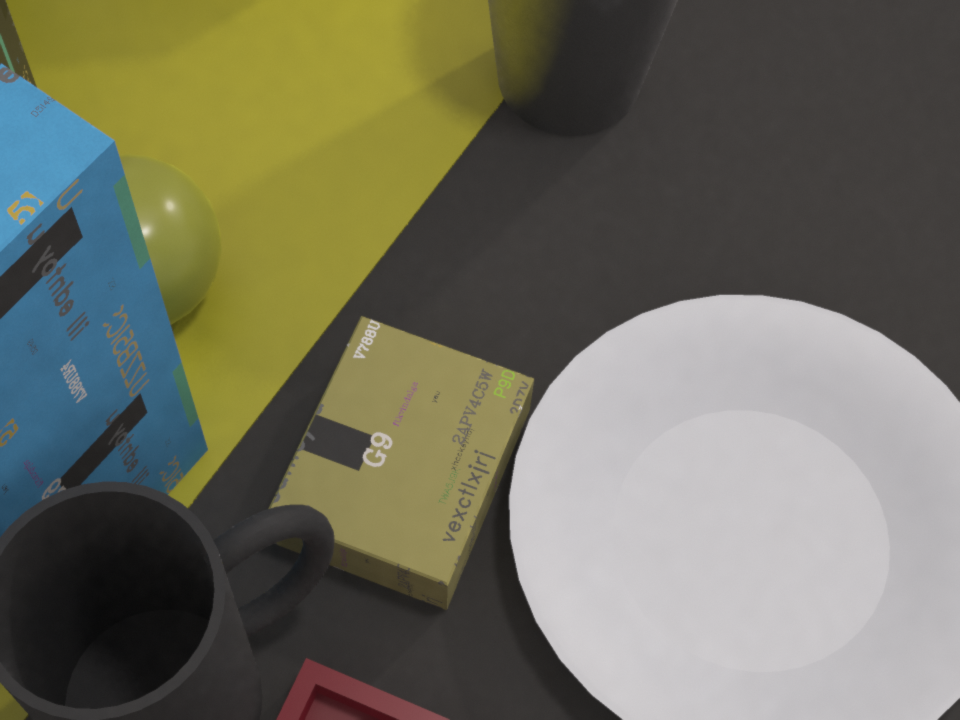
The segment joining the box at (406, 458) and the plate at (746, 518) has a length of 12.3 cm.
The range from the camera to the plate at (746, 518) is 56.8 cm.
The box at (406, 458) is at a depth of 54.8 cm.
